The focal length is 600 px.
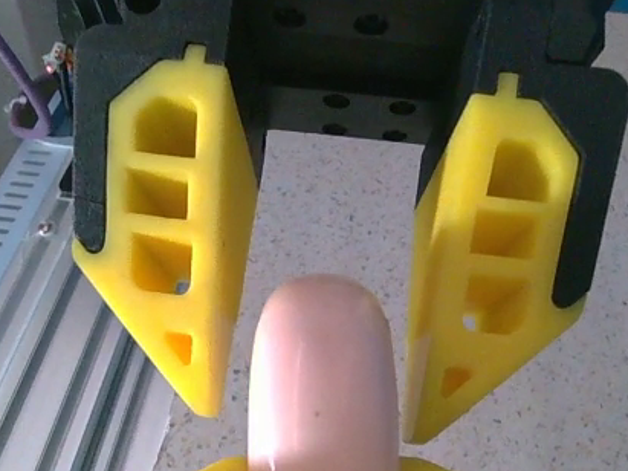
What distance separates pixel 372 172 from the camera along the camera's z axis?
460mm

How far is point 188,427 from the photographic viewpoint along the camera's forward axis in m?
0.328

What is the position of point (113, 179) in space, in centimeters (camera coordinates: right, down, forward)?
(-3.4, -0.9, 10.2)

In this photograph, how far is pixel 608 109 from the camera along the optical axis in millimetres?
99

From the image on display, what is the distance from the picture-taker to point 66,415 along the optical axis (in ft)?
1.087

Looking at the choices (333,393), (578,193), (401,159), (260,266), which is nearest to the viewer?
(333,393)

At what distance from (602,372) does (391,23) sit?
1.038 feet

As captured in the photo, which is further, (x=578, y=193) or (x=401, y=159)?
(x=401, y=159)

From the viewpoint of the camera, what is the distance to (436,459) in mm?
322

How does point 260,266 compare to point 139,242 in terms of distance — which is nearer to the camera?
point 139,242

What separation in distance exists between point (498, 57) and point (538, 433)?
0.290m

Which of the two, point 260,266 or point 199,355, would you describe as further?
point 260,266

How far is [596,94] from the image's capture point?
100 millimetres

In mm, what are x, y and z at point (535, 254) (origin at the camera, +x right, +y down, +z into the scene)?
(38, 3, 101)

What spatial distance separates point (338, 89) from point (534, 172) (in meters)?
0.051

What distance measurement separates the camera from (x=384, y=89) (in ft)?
0.449

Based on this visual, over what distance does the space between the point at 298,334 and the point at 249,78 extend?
66 mm

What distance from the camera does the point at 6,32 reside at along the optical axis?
558 millimetres

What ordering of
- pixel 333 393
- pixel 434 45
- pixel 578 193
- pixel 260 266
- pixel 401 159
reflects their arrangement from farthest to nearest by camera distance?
pixel 401 159 → pixel 260 266 → pixel 434 45 → pixel 578 193 → pixel 333 393

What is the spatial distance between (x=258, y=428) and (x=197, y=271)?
35 mm

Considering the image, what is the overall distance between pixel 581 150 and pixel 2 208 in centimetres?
41.8

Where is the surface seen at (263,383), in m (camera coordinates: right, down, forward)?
(-0.007, 0.020, 0.078)

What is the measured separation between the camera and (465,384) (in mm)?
102
